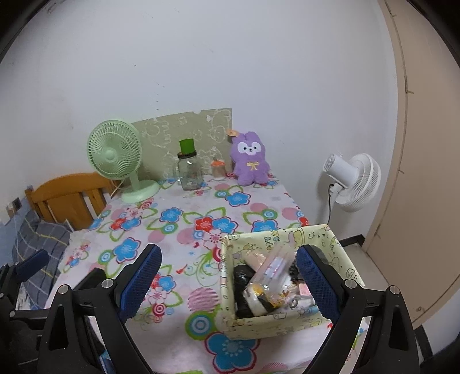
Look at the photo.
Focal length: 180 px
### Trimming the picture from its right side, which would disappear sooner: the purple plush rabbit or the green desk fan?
The purple plush rabbit

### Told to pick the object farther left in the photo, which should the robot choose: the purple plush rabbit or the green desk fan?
The green desk fan

